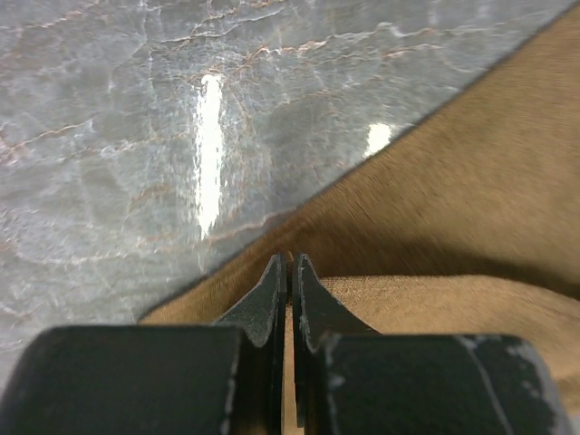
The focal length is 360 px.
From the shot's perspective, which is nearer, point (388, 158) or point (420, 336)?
point (420, 336)

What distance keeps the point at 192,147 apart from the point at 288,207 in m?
0.058

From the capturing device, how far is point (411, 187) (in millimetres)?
189

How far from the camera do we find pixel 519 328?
21.3 cm

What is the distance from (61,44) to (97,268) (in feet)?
0.380

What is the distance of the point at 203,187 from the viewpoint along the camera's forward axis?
0.184m

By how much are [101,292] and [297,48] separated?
6.88 inches

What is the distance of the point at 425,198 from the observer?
0.192m

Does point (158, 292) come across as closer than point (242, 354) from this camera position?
No

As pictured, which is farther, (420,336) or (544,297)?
(544,297)

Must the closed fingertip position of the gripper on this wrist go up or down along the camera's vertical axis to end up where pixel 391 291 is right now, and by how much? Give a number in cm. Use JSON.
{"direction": "down", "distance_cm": 2.1}

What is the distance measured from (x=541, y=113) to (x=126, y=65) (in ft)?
0.658

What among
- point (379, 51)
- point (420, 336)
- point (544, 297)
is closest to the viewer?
point (420, 336)

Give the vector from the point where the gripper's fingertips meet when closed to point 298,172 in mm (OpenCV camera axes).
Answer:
(3, -43, 34)

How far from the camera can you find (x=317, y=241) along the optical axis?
0.199m

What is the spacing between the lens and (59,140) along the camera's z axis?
17.2cm

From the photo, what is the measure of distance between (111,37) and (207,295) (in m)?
0.139

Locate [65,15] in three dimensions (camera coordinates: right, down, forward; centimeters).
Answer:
(-9.8, -8.7, 15.0)

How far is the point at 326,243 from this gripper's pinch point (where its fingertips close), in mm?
54

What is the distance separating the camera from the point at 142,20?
152 mm

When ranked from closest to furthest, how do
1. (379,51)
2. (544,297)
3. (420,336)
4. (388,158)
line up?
1. (420,336)
2. (379,51)
3. (388,158)
4. (544,297)

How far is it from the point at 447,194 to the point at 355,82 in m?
0.078

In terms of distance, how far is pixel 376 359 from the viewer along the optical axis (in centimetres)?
3.2

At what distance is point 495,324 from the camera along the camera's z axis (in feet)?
0.700

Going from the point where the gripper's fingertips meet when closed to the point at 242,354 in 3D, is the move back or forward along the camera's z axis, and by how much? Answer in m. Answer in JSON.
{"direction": "back", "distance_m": 0.111}

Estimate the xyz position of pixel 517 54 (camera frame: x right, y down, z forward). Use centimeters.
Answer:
(10.4, -7.7, 16.4)

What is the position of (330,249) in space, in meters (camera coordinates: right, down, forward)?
(0.020, 0.017, 0.201)
